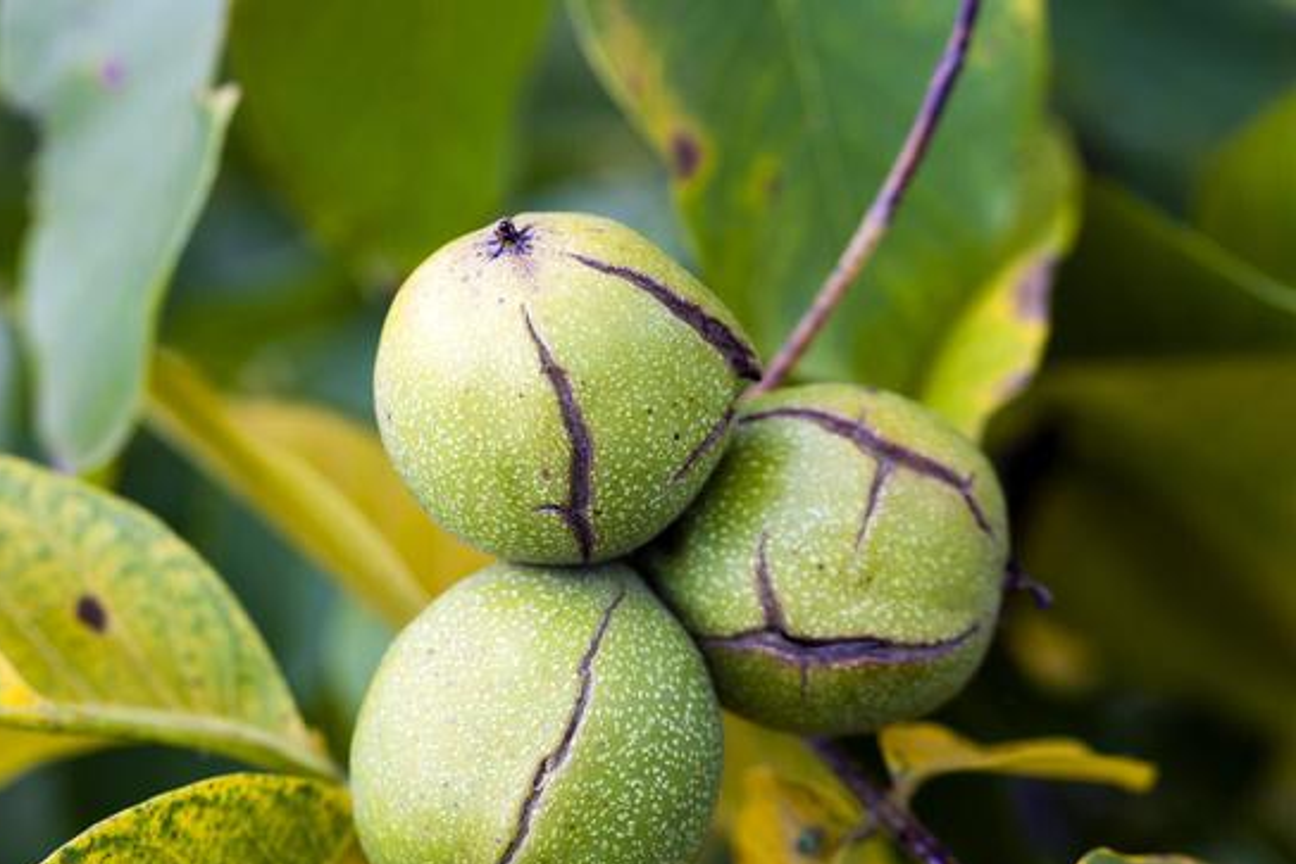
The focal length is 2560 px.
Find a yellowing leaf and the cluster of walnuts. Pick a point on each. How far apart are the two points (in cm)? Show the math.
Yellowing leaf: at (315, 489), depth ≈ 36.2 cm
Cluster of walnuts: at (637, 579), depth ≈ 31.0 cm
Gap across the image ≈ 4.5 cm
Depth gap = 36.2 − 31.0 = 5.2 cm
Distance = √(gap across the image² + depth gap²) = √(4.5² + 5.2²) = 6.9 cm
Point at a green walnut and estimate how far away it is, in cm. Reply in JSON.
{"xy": [537, 755], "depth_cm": 28.8}
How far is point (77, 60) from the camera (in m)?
0.401
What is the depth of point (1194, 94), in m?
0.492
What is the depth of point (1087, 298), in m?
0.418
